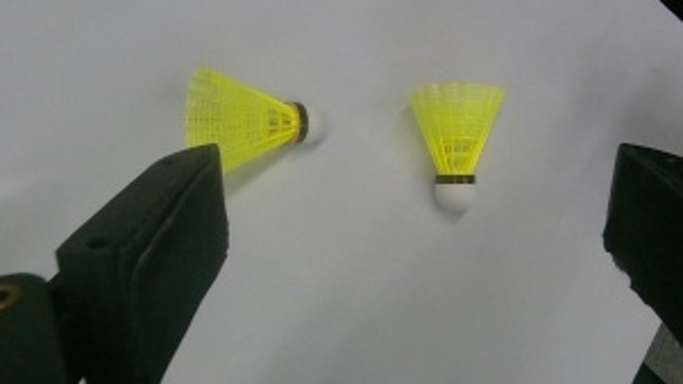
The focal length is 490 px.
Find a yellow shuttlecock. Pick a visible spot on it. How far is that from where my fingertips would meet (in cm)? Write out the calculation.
Where the fingertips would meet: pixel (413, 169), depth ≈ 11.2 cm
Yellow shuttlecock: pixel (239, 119), depth ≈ 26.4 cm
Forward = object depth − fingertip depth = 26.4 − 11.2 = 15.2 cm
Right of the fingertips ≈ -7.9 cm
Down from the fingertips ≈ -1.8 cm
Straight-line distance = √(forward² + right² + down²) = √(15.2² + (-7.9)² + (-1.8)²) = 17.2 cm
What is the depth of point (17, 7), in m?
0.301
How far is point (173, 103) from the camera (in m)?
0.307
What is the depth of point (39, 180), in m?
0.268
